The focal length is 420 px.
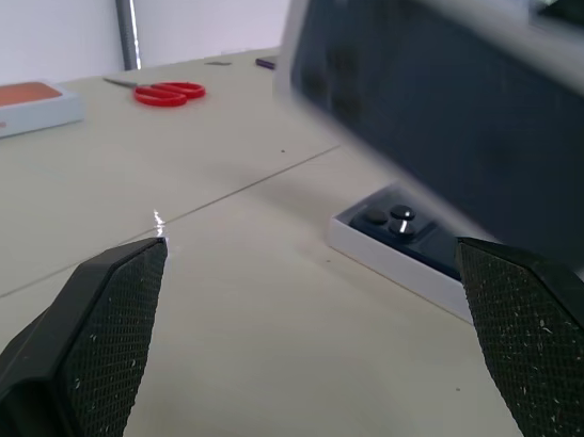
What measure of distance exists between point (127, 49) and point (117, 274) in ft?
3.36

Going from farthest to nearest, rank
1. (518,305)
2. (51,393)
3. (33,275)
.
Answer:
(33,275) > (518,305) > (51,393)

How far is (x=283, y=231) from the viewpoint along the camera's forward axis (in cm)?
29.3

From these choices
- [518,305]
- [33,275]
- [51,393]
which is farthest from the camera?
[33,275]

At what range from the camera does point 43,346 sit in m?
0.06

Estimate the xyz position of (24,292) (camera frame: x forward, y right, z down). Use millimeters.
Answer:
(225, -148, 41)

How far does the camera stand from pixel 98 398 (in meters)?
0.06

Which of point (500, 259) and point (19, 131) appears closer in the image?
point (500, 259)

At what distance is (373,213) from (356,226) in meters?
0.01

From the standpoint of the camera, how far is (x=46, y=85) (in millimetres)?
479

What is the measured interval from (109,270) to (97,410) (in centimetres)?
2.3

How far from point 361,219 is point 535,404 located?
0.662ft

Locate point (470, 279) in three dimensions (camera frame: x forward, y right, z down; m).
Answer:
(0.096, 0.040, 0.014)

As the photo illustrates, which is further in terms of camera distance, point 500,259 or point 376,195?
point 376,195

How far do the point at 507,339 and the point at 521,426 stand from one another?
1.5 cm

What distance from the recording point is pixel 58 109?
17.52 inches

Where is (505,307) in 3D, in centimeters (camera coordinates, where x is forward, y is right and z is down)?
(8.2, 4.1, 1.7)

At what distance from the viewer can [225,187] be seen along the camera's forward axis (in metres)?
0.34

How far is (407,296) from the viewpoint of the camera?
24.5cm

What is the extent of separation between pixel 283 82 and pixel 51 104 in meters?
0.34

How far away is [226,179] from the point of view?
0.35 metres

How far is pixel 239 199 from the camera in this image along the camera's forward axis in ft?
1.07

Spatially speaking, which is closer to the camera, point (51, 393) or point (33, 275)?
point (51, 393)
